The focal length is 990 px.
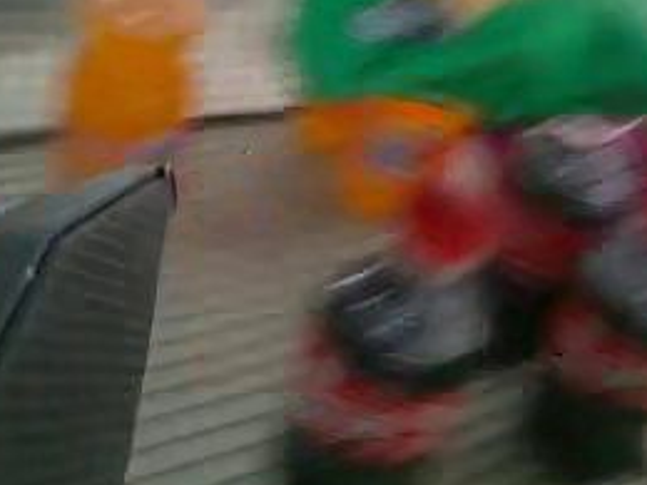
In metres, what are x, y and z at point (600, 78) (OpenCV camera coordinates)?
(0.071, -0.042, 0.242)

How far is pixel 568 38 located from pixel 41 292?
193mm

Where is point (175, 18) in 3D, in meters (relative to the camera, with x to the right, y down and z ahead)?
(-0.064, -0.098, 0.428)

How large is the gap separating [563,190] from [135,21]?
7.79 inches

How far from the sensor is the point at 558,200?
1.346ft

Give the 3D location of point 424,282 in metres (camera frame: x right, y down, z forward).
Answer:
(0.034, 0.013, 0.327)

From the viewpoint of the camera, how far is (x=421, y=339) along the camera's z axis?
328mm

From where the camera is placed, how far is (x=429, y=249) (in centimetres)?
32.3

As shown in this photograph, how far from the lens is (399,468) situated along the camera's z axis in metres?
0.37

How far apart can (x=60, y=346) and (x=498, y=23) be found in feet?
0.59

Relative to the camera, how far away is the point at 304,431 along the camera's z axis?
37.4 centimetres

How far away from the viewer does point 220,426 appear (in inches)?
16.58

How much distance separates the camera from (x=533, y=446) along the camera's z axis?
445mm

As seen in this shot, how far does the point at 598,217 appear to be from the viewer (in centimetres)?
41.2

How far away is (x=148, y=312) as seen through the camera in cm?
9.8
